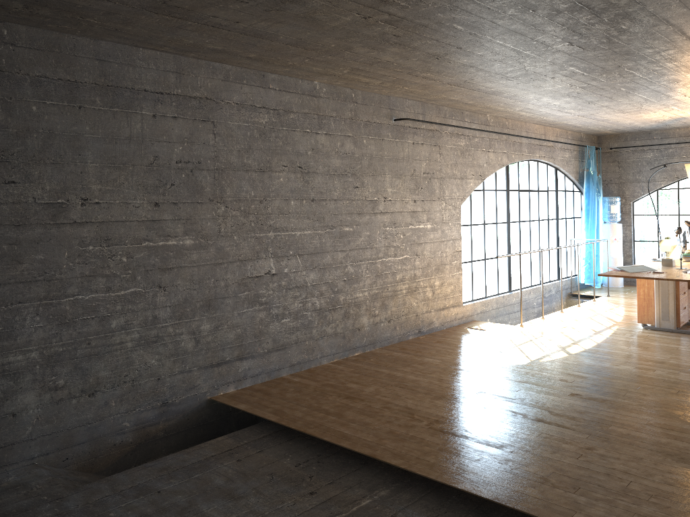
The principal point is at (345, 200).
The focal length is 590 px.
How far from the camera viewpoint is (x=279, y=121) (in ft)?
16.3

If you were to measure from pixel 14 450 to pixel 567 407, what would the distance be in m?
3.49

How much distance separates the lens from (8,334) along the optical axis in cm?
344

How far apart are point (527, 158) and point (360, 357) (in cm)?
415

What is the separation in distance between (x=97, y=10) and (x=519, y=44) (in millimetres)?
2738

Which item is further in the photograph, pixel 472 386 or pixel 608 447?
pixel 472 386

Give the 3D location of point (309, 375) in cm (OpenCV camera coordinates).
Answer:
(-29, 146, 495)

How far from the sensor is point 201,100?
4418mm

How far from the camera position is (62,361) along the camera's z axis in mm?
3654

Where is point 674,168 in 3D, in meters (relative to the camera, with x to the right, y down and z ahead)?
(5.17, -0.51, 9.34)

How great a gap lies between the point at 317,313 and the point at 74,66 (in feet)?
9.14

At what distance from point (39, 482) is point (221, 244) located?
6.23 feet

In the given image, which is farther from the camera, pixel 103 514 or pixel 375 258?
pixel 375 258

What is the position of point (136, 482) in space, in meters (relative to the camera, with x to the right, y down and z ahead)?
(-1.14, 1.54, 3.24)

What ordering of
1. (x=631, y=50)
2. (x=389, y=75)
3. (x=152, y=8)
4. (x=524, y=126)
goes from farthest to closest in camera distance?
(x=524, y=126) > (x=389, y=75) > (x=631, y=50) > (x=152, y=8)

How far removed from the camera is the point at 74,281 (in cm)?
372

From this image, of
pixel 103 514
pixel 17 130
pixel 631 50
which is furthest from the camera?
pixel 631 50

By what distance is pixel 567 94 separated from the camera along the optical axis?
20.2ft

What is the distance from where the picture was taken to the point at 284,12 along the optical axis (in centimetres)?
338

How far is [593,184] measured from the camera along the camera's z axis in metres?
9.42

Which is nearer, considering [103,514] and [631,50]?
[103,514]

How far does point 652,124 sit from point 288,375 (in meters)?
6.81

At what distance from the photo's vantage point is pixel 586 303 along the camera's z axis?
26.7 ft
